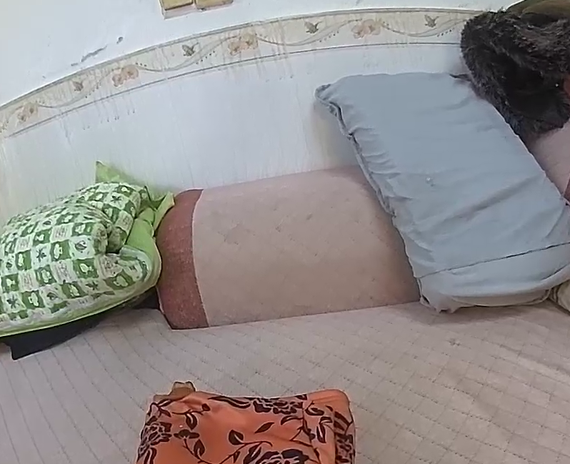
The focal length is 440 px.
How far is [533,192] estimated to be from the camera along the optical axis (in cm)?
73.5

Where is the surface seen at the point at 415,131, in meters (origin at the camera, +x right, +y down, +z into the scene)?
(0.253, -0.206, 0.821)

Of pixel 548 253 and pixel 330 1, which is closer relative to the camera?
pixel 548 253

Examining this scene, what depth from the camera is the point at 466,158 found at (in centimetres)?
77.7

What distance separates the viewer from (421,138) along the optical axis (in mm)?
810

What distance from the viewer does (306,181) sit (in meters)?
0.949

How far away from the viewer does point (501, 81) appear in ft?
2.857

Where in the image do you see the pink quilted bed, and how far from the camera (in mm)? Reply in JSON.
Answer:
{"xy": [523, 428], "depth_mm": 447}

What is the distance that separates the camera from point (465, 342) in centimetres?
64.2

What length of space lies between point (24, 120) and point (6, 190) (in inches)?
8.65

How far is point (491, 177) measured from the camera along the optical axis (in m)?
0.747

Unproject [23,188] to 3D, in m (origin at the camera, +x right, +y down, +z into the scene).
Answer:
(-0.720, -0.165, 1.094)

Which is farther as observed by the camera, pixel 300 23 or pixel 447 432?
pixel 300 23

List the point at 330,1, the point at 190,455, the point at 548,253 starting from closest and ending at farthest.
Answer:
the point at 190,455
the point at 548,253
the point at 330,1

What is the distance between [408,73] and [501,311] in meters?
0.558

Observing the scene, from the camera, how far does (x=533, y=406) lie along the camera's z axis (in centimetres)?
48.1

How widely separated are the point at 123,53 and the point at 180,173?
1.145 ft

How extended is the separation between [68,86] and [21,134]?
0.637 ft
